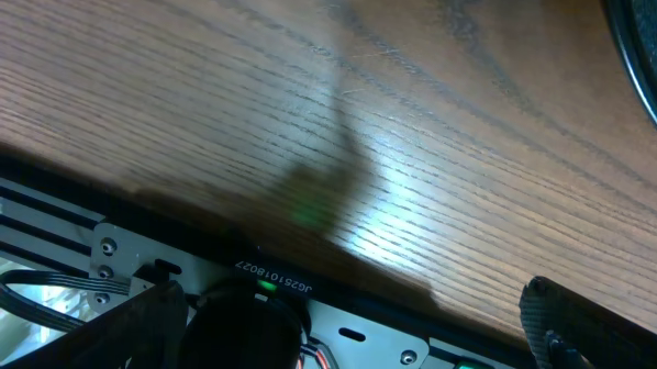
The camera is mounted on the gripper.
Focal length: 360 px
> Does reaching the pebbled round black tray at (653, 6) mean moving the hand left or right?
Options: left | right
right
> What's the remaining forward stroke to the pebbled round black tray at (653, 6)?
Options: 9.8 centimeters | 16.1 centimeters
9.8 centimeters
